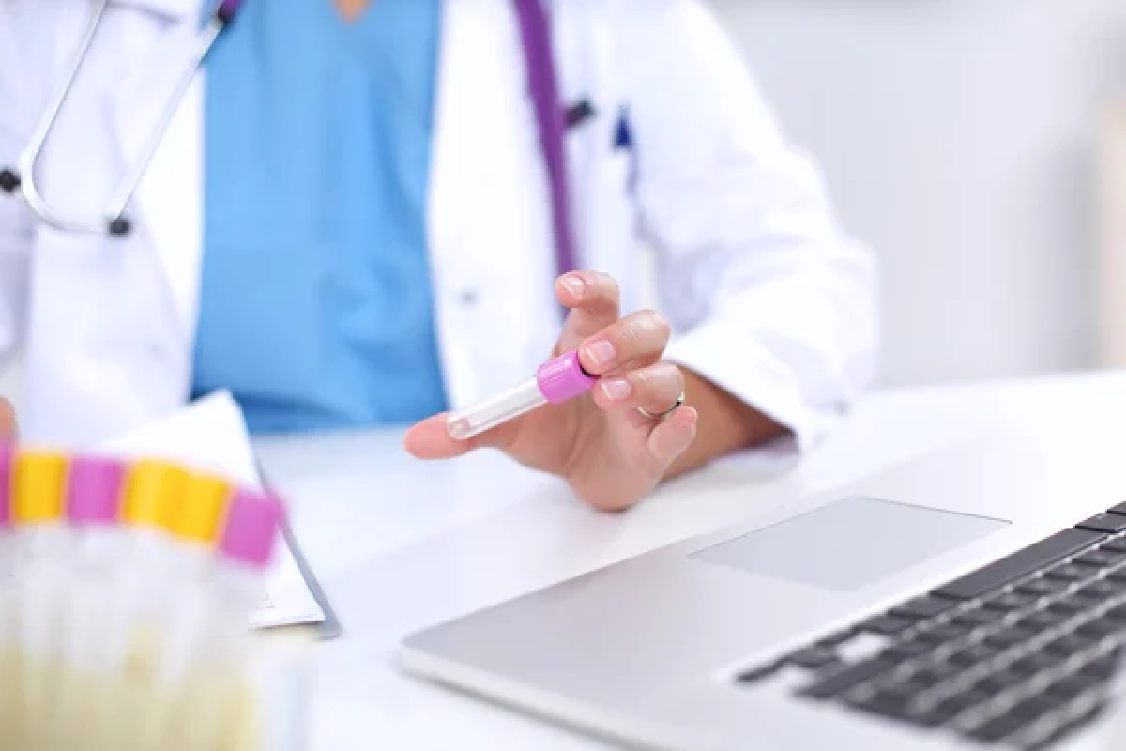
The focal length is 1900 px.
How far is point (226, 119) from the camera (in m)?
1.193
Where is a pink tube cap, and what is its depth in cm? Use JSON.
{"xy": [252, 528], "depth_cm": 55.7}
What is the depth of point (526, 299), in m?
1.253
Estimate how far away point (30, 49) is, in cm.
115.8
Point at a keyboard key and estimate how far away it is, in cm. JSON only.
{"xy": [1019, 564], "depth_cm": 73.1}
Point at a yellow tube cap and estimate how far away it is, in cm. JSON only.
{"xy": [38, 487], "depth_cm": 56.6}
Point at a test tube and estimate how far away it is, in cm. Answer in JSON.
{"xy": [522, 397], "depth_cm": 84.0}
